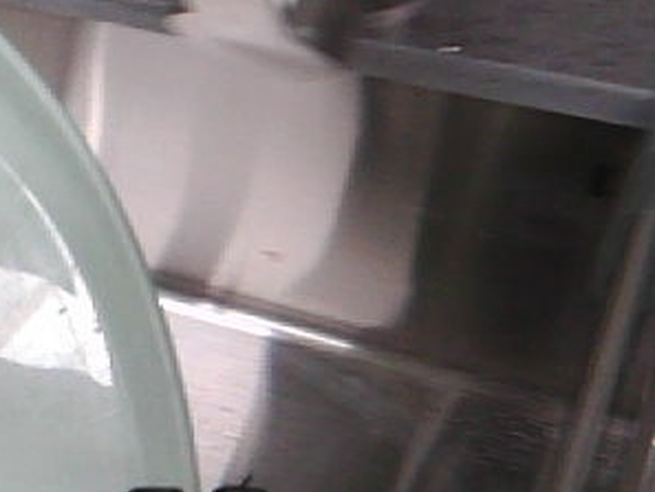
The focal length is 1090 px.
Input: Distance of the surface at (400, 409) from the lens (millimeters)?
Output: Estimated at 429 millimeters.
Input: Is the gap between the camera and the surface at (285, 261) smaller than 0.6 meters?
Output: Yes
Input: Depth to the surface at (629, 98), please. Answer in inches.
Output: I'd say 10.3 inches.
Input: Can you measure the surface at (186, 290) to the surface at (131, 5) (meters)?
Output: Somewhere around 0.195 meters.
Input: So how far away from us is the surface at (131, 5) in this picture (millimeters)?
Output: 296 millimeters from the camera.
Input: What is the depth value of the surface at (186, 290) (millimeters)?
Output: It's about 471 millimeters away.
